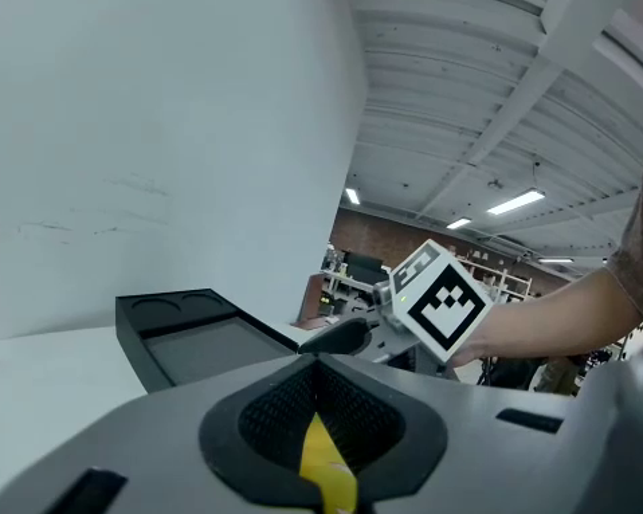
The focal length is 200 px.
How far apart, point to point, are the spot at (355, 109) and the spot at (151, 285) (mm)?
Roughly 1711 millimetres in a straight line.
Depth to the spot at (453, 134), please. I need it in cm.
About 191.3 centimetres from the camera.
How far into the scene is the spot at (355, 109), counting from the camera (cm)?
The spot at (355, 109) sits about 136.6 centimetres away.
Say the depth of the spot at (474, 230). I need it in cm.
Roughly 422.5 centimetres from the viewpoint.
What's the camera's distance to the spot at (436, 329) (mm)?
Depth: 141 millimetres.
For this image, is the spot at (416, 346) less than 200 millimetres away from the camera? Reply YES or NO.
YES
